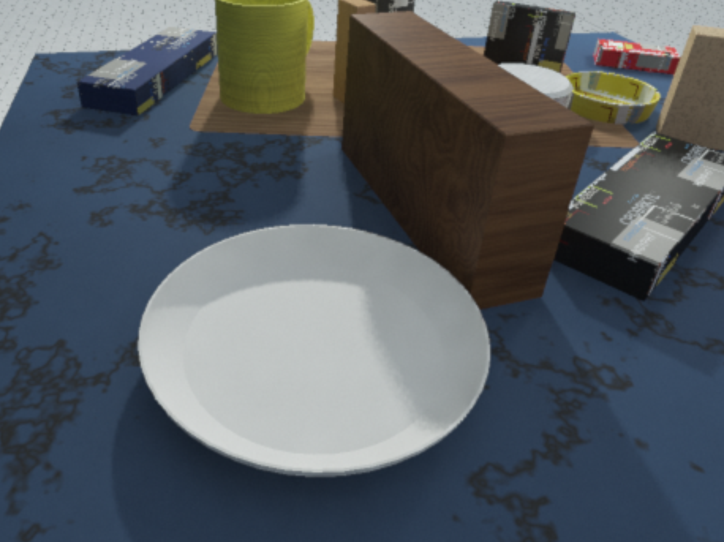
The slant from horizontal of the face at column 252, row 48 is 90 degrees.
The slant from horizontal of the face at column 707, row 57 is 90 degrees.
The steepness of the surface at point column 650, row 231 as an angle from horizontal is 0 degrees.
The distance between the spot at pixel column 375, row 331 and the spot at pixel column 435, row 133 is 12.0 cm.
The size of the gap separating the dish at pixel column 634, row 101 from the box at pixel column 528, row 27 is 3.8 cm.
